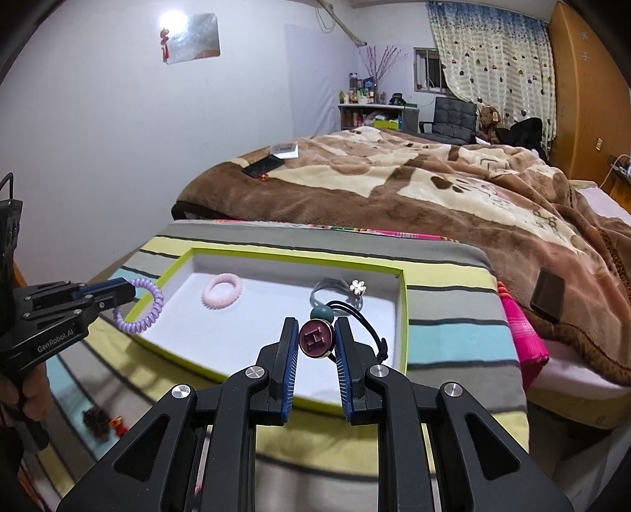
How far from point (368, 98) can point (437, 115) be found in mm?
756

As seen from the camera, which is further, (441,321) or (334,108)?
(334,108)

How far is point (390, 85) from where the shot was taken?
2.022 metres

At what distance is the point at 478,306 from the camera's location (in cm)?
22.8

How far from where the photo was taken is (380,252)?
12.66 inches

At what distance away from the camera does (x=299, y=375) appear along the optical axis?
7.59 inches

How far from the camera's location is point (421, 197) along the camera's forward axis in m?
0.620

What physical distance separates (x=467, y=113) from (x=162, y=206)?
263.1cm

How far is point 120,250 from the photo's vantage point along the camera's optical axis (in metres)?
1.171

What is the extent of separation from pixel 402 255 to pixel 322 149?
834 mm

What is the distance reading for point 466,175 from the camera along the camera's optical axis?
0.766 meters

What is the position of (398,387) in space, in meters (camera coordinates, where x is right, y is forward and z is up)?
(0.026, 0.065, -0.038)

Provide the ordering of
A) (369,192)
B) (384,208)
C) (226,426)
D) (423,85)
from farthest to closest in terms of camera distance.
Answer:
(423,85) → (369,192) → (384,208) → (226,426)

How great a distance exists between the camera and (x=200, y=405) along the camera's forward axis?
0.060 meters

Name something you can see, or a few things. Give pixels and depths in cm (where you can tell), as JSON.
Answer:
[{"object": "pink coil band", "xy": [222, 291]}, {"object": "flower charm", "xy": [335, 294], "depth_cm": 26.7}, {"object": "maroon button hair tie", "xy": [316, 339]}]

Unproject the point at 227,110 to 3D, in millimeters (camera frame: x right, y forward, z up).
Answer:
(-602, 1360, 1078)

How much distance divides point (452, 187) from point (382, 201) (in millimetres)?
261

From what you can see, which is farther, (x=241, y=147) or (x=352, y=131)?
(x=241, y=147)
